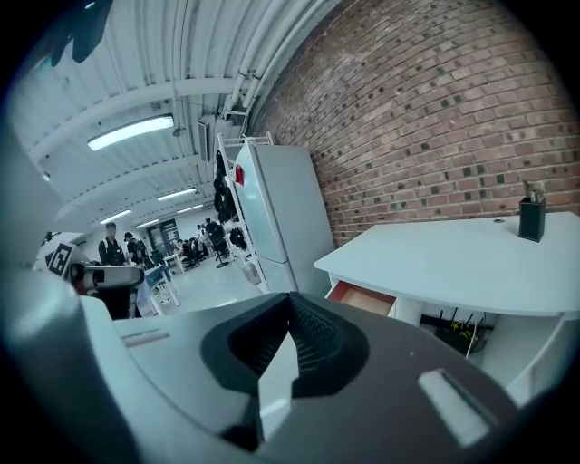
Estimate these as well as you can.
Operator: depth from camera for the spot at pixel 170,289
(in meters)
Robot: 1.84 meters.
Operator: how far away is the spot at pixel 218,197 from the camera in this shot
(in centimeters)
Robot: 238 centimeters.
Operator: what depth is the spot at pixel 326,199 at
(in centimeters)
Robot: 119 centimeters.
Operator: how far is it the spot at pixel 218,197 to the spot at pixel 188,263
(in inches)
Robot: 166 inches.
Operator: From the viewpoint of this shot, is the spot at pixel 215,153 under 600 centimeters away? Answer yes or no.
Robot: Yes.
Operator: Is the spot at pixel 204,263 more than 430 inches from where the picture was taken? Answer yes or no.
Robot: No.
